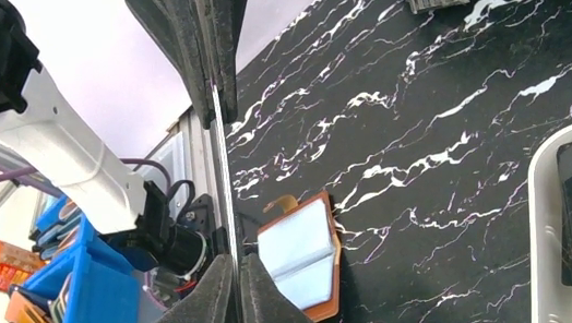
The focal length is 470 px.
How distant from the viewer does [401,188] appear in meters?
0.463

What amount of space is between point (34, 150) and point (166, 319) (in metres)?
0.380

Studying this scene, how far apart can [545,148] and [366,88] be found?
0.280 metres

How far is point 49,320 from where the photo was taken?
0.627 meters

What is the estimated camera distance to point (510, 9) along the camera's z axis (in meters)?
0.482

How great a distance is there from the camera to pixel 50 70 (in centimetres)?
73.1

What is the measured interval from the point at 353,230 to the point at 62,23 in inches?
20.71

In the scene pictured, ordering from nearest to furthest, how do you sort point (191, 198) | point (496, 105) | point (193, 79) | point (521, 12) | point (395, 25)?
1. point (193, 79)
2. point (496, 105)
3. point (521, 12)
4. point (395, 25)
5. point (191, 198)

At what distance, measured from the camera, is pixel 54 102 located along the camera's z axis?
0.402 meters

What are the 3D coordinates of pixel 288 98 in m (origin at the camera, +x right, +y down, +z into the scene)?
(0.002, -0.085, 0.665)

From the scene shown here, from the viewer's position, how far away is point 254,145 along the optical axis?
66.5 centimetres

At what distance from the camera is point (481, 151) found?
0.426 meters

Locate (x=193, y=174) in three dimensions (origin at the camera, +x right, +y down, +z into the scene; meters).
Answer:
(-0.147, 0.020, 0.742)

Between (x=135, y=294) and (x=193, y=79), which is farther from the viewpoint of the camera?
(x=135, y=294)

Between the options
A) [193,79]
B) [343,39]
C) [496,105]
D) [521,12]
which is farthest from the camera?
[343,39]

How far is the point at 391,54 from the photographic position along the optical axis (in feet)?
1.859

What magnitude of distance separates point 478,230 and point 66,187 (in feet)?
1.242

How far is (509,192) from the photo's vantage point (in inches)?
15.44

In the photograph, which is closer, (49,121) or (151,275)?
(49,121)

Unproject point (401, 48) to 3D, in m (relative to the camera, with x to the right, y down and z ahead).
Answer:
(0.128, -0.126, 0.560)

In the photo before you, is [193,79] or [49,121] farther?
[49,121]

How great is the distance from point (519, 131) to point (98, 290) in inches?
21.24

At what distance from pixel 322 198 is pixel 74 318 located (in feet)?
1.147
